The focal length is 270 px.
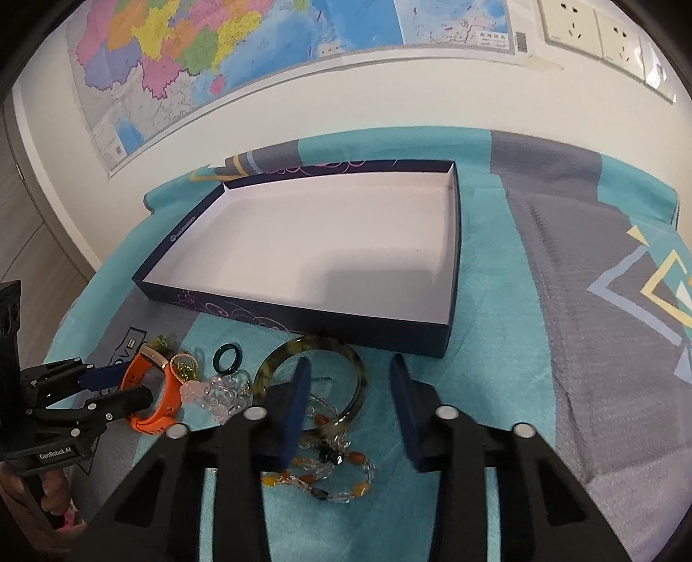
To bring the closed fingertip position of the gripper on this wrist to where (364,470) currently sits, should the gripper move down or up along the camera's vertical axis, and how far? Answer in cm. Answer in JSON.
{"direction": "down", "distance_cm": 4.3}

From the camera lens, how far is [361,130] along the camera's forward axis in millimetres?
297

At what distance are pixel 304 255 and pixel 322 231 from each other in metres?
0.032

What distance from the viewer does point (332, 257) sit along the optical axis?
7.95 inches

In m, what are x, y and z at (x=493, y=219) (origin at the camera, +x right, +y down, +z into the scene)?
(0.123, -0.067, 0.196)

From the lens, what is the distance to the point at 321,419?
124mm

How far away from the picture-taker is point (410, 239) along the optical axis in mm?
198

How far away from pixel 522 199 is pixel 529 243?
6.6 centimetres

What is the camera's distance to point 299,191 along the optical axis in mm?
281

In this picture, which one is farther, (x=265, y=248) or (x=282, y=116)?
(x=282, y=116)

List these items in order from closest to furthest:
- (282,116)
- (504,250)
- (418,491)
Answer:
(418,491) < (504,250) < (282,116)

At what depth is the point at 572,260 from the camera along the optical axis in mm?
149

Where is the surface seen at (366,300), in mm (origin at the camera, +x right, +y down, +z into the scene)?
(11, 1, 169)

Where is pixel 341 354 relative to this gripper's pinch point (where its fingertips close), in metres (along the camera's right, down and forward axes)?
(-0.005, -0.005, 0.017)

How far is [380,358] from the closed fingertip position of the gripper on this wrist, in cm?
2.0

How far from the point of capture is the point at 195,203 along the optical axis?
401mm

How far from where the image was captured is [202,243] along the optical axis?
272mm

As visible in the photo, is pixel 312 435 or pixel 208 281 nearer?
pixel 312 435

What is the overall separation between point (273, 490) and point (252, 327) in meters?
0.109

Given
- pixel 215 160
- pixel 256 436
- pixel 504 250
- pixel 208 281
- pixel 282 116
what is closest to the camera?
pixel 256 436

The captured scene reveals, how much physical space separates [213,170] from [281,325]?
37.4 cm

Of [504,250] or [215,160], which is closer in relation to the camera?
[504,250]

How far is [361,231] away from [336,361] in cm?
11.5

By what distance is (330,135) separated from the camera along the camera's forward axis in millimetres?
309

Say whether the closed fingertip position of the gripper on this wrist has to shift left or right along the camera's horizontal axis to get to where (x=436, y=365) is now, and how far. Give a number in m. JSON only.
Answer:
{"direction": "right", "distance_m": 0.045}

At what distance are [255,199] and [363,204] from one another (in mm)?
149

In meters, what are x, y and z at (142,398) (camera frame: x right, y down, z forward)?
(-0.144, 0.070, 0.134)
